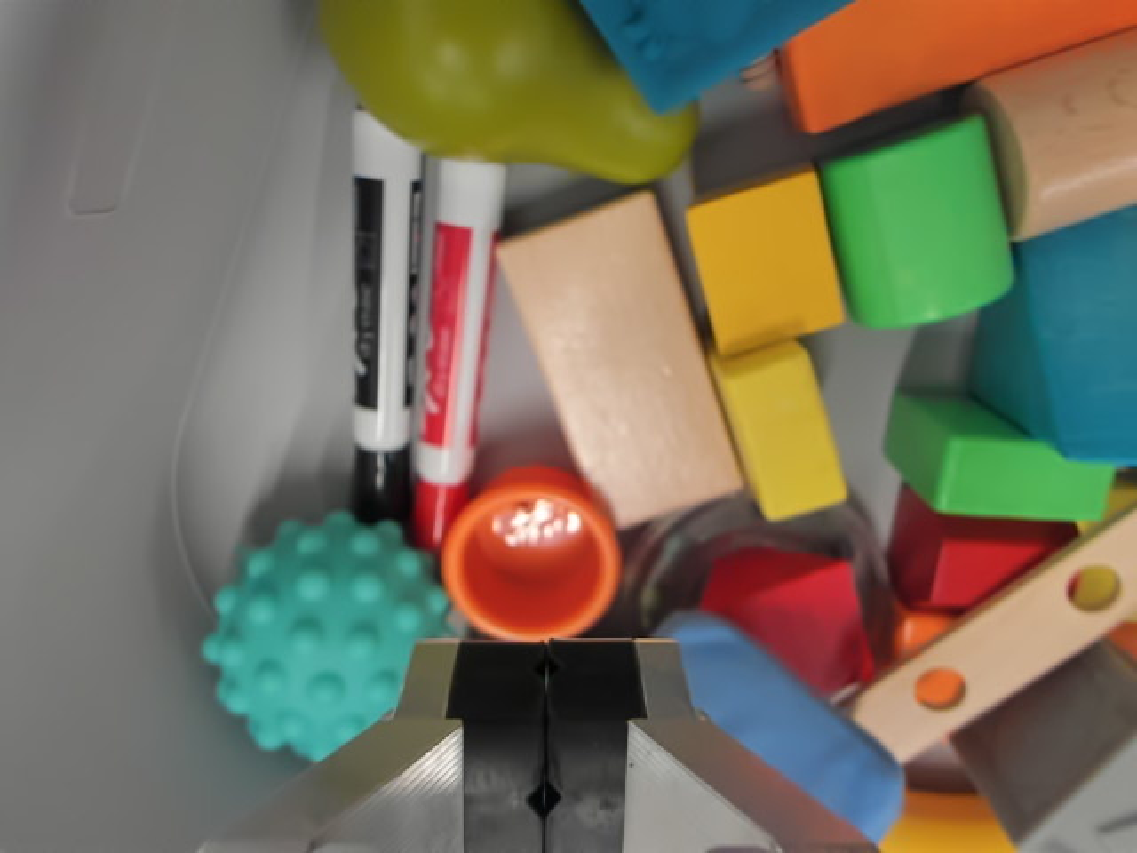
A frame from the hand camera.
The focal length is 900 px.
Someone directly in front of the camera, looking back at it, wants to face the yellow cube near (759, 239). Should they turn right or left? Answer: left
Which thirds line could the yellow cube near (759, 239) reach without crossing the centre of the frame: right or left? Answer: right
